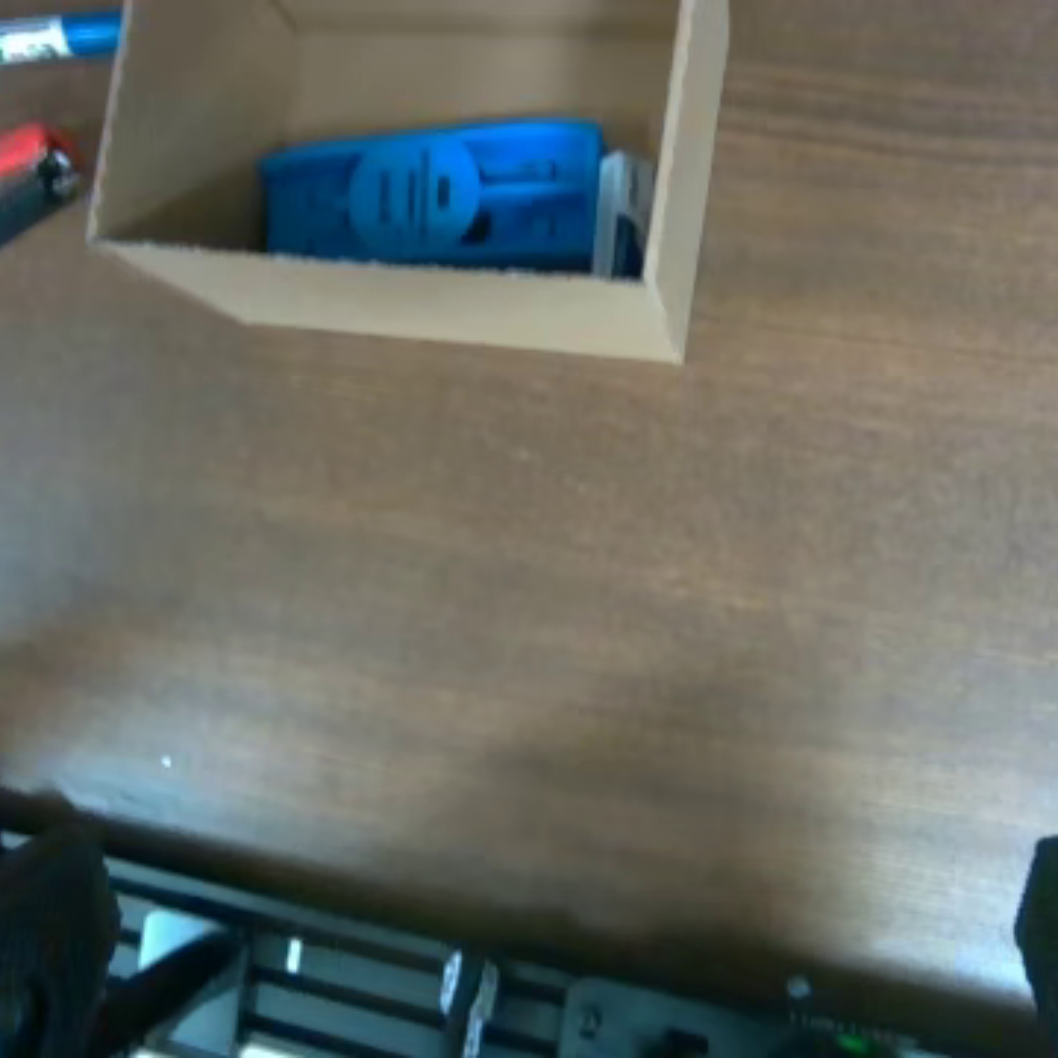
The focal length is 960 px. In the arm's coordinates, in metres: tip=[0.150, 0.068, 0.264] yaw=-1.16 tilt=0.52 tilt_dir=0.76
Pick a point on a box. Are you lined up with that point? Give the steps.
Box: at (248, 74)
Where the gripper would land: (712, 656)
Gap right in the picture: about -0.187 m
Gap up in the picture: about 0.237 m
Picture right, in the arm's axes = (cos(yaw), sin(yaw)) = (cos(-1.16), sin(-1.16)) = (0.399, -0.917)
Picture up, in the arm's axes = (-sin(yaw), cos(yaw)) = (0.917, 0.399)
Move = gap right * picture right + gap up * picture up = -0.187 * (0.399, -0.917) + 0.237 * (0.917, 0.399) = (0.143, 0.266) m
Goal = tip + move = (0.150, 0.068) + (0.143, 0.266) = (0.293, 0.334) m
Distance to move = sqrt(0.143^2 + 0.266^2) = 0.302 m
Lined up (within 0.02 m)? 0.302 >= 0.02, so no
